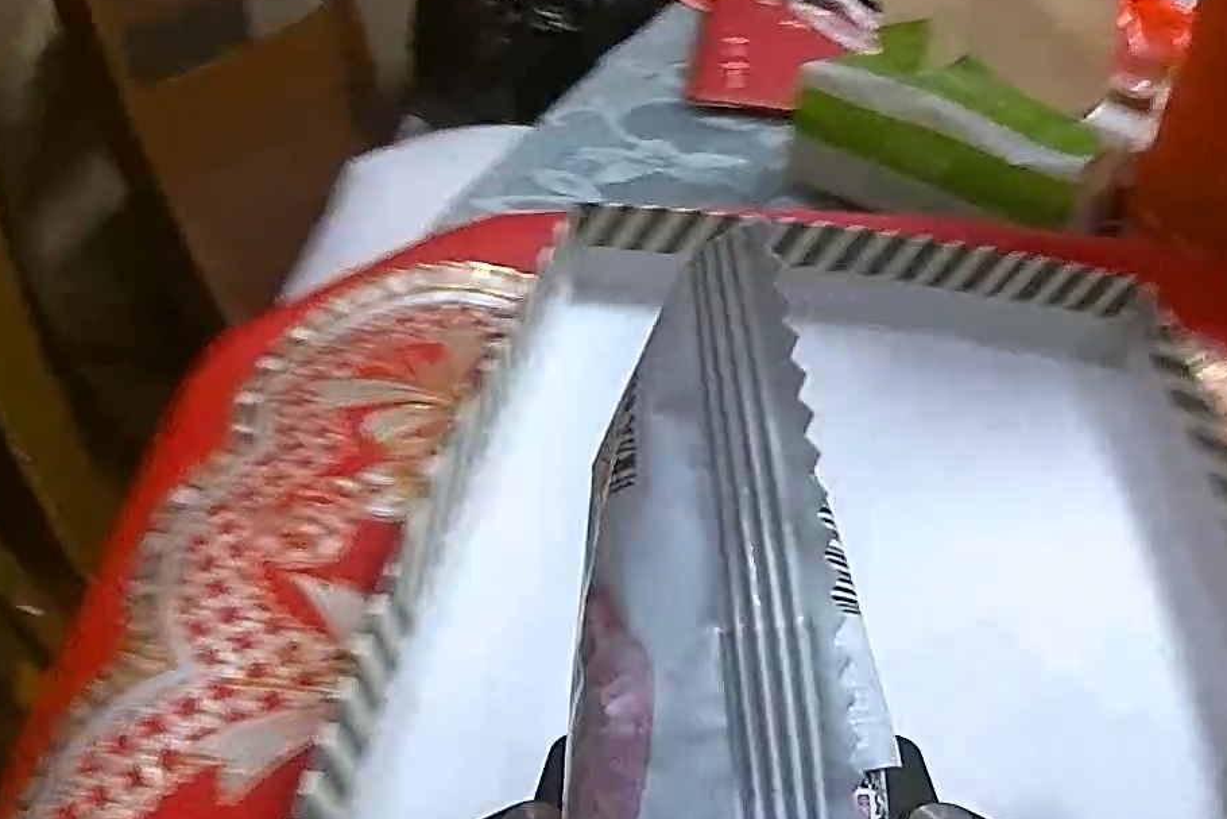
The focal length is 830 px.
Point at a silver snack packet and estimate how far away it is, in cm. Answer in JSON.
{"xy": [726, 671], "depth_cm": 7.2}
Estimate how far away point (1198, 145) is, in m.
0.331
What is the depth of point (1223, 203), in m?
0.335
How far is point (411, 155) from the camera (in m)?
0.722
